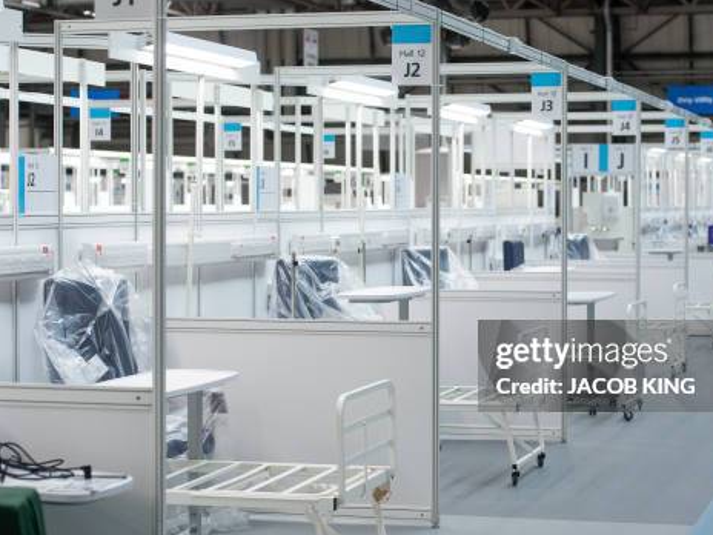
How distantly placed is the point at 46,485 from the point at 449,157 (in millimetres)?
11336

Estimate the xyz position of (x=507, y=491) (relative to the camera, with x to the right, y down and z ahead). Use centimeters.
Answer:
(77, 113, 695)

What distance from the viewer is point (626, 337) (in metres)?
9.83

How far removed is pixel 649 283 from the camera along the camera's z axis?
12278mm

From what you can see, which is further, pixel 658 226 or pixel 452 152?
pixel 658 226

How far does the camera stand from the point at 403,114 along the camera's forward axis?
1388 cm

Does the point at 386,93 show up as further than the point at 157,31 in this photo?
Yes

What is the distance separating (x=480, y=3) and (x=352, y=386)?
10589 mm

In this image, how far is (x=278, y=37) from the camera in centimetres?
3072

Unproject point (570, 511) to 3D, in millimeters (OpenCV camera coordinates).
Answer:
(1016, 1155, 6500)

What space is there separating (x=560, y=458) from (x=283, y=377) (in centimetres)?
239

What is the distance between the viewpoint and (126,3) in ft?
12.9

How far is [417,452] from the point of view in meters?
6.07

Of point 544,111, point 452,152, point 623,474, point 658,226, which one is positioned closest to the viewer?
point 623,474

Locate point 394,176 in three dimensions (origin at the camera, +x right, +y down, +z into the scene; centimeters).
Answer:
(29, -71, 1060)

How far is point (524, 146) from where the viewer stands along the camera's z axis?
1677 centimetres

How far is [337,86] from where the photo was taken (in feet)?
28.2

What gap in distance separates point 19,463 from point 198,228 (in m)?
4.29

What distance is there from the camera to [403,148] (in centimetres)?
1301

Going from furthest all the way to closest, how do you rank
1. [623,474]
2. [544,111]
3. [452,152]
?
[452,152], [544,111], [623,474]

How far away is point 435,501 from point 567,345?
249cm

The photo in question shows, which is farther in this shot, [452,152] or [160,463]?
[452,152]

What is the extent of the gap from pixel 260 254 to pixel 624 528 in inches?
129
